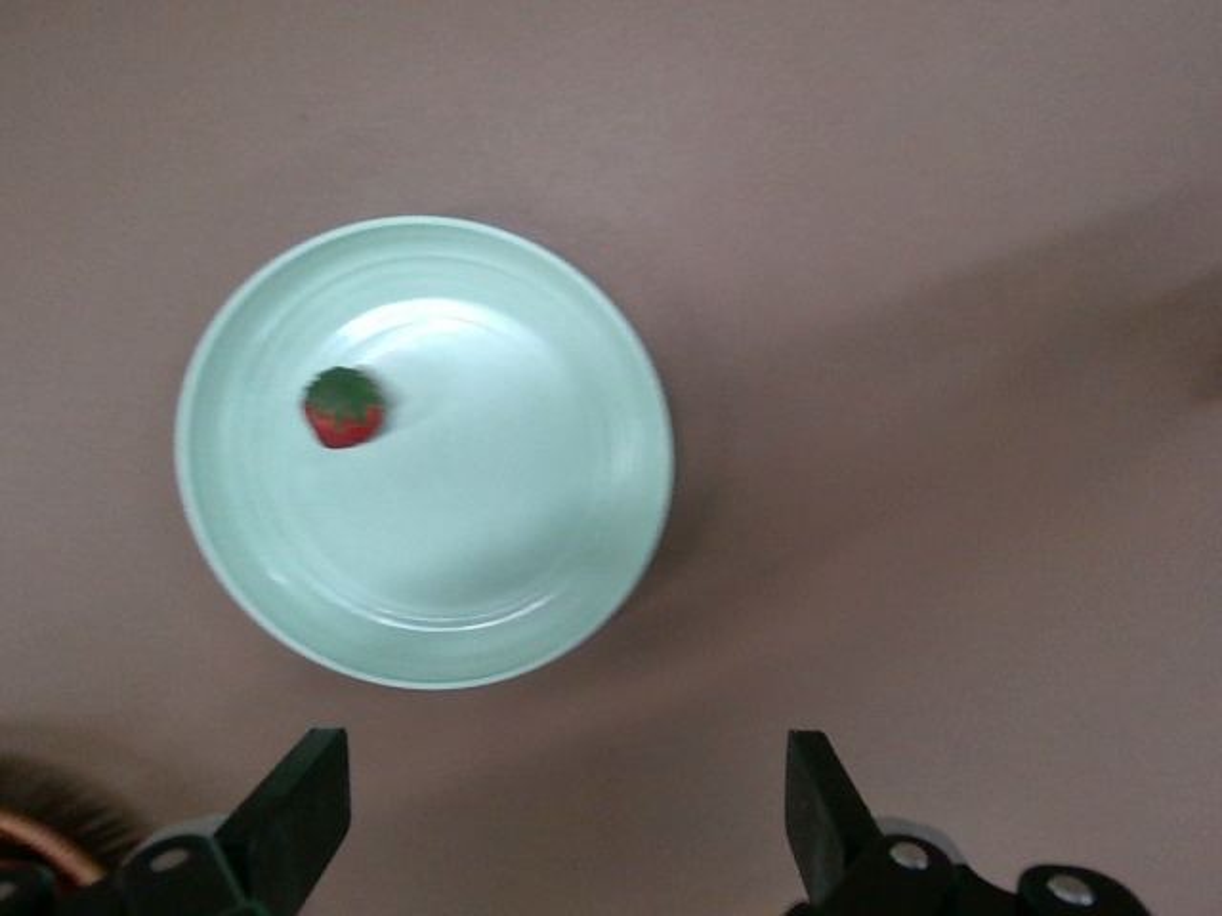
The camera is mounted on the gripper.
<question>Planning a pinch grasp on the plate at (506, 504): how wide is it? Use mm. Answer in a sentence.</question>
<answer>It's about 199 mm across.</answer>
